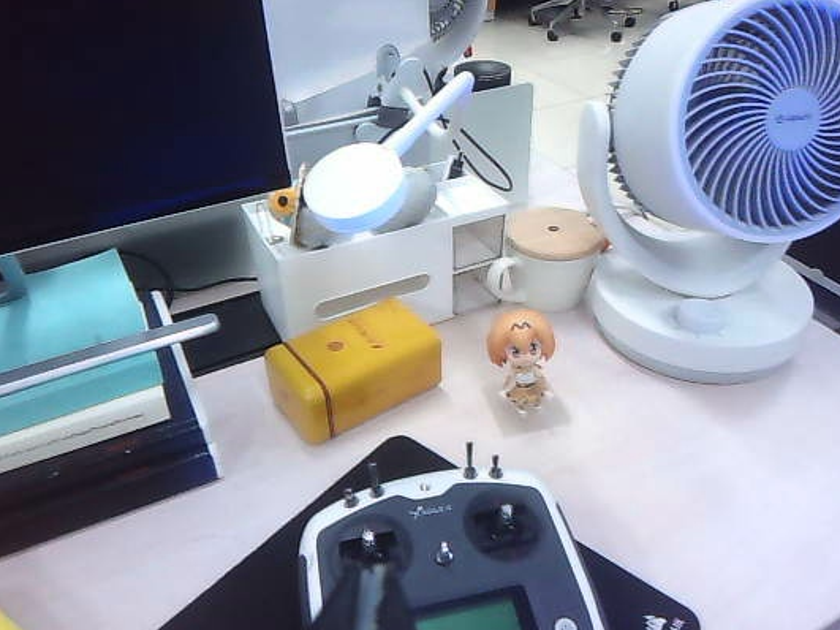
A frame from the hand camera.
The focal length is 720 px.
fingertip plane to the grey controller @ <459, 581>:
231mm.
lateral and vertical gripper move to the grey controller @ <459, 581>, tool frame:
Right: 18mm / down: 286mm.
